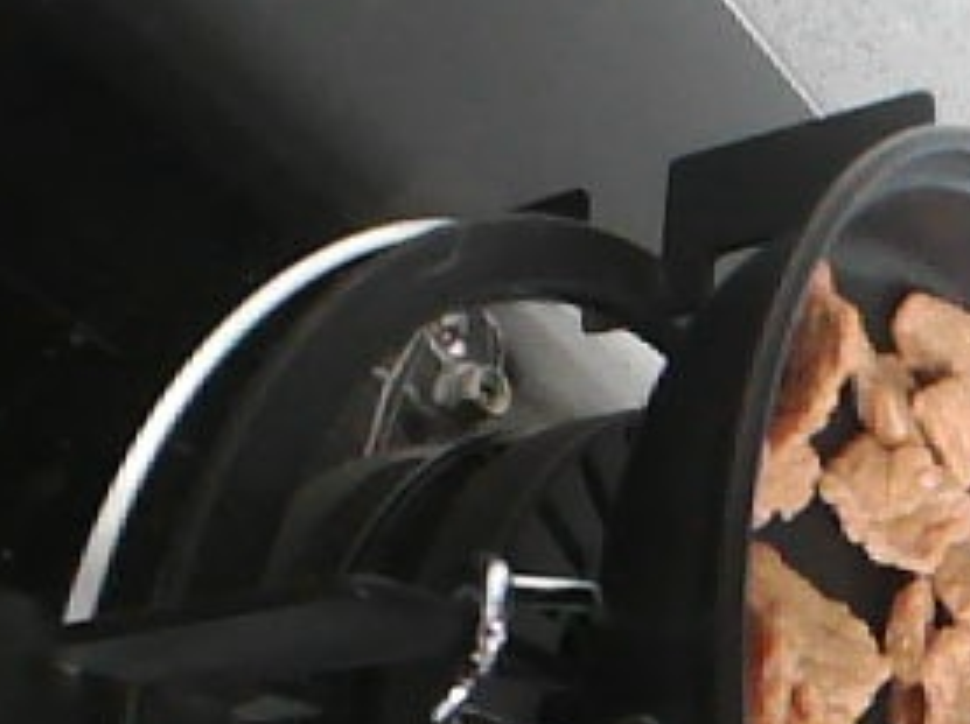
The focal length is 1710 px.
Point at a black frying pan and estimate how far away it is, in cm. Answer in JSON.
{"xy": [961, 215], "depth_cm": 23.9}
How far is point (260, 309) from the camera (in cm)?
22.7
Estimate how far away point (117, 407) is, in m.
0.213
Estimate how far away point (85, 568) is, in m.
0.201
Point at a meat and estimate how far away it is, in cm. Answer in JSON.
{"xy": [891, 494], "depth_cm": 22.6}
